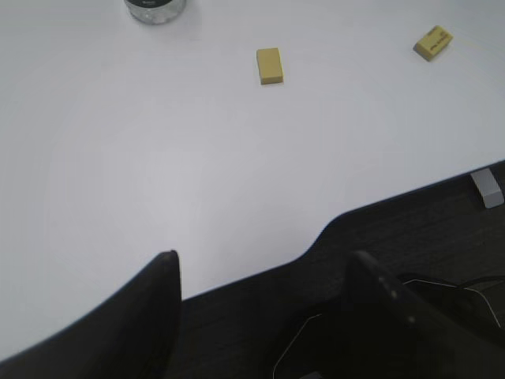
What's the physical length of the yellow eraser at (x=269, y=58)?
3.4 centimetres.

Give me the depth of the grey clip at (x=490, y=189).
108.1 centimetres.

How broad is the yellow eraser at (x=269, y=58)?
2.0 centimetres.

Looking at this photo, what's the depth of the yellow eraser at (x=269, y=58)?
37.3 centimetres.

